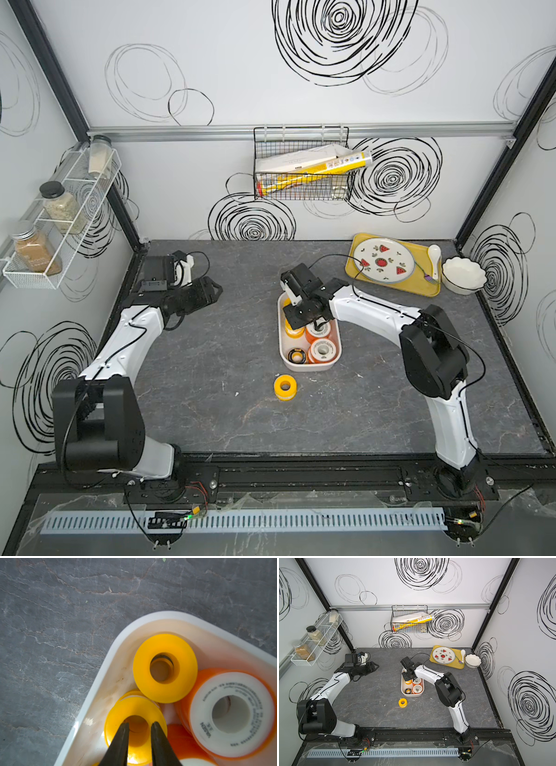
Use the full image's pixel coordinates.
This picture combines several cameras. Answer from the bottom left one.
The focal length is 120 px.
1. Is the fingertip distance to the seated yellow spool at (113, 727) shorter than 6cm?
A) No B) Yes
B
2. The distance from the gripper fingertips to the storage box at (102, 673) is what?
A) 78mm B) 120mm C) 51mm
C
